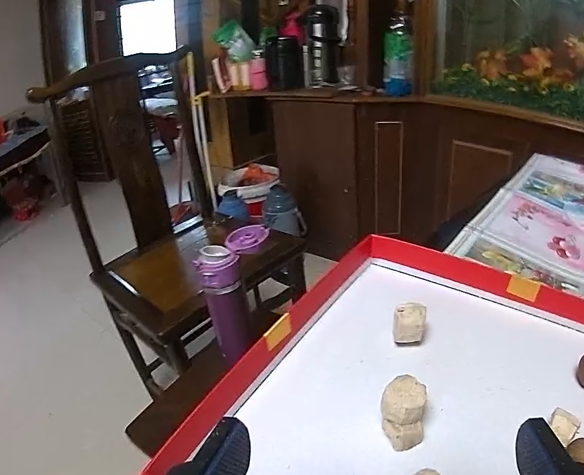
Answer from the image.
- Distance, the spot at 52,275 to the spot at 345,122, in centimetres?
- Around 181.3 centimetres, point to point.
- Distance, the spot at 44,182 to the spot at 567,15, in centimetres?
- Around 404.5 centimetres, point to point.
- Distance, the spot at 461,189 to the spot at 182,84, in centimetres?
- Around 104.4 centimetres, point to point.
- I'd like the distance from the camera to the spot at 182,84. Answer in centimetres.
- The depth is 106.4 centimetres.
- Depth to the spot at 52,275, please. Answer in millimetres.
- It's about 2107 millimetres away.
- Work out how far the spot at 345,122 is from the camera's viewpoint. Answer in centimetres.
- I'd say 148.3 centimetres.
